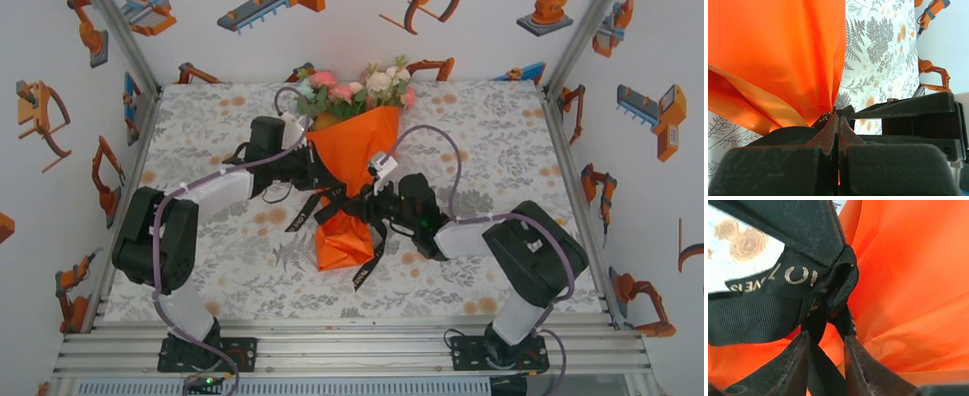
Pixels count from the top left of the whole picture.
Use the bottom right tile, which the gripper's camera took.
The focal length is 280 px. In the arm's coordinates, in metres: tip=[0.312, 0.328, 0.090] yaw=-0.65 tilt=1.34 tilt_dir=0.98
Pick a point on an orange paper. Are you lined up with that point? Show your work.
Orange paper: at (955, 244)
Spot straight below the gripper: (841, 360)
Gap right in the image ≈ 0.086 m
Gap up in the image ≈ 0.079 m
Image right, in the arm's axes = (cos(yaw), sin(yaw)) = (cos(-0.65), sin(-0.65)) = (0.796, -0.605)
Image up, in the arm's axes = (-sin(yaw), cos(yaw)) = (0.605, 0.796)
Move = gap right × image right + gap up × image up = 0.086 × (0.796, -0.605) + 0.079 × (0.605, 0.796) = (0.116, 0.011) m
Target = tip + move = (0.312, 0.328) + (0.116, 0.011) = (0.428, 0.339) m
Distance to move = √(0.116² + 0.011²) = 0.117 m
Lined up (within 0.02 m)? 0.117 ≥ 0.02, so no
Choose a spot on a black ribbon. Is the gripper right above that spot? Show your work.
Black ribbon: at (744, 313)
Spot straight below the gripper: (841, 360)
Gap right in the image ≈ -0.036 m
Gap up in the image ≈ 0.009 m
Image right, in the arm's axes = (cos(yaw), sin(yaw)) = (cos(-0.65), sin(-0.65)) = (0.796, -0.605)
Image up, in the arm's axes = (-sin(yaw), cos(yaw)) = (0.605, 0.796)
Move = gap right × image right + gap up × image up = -0.036 × (0.796, -0.605) + 0.009 × (0.605, 0.796) = (-0.023, 0.029) m
Target = tip + move = (0.312, 0.328) + (-0.023, 0.029) = (0.289, 0.357) m
Distance to move = √((-0.023)² + 0.029²) = 0.037 m
Lined up (within 0.02 m)? 0.037 ≥ 0.02, so no
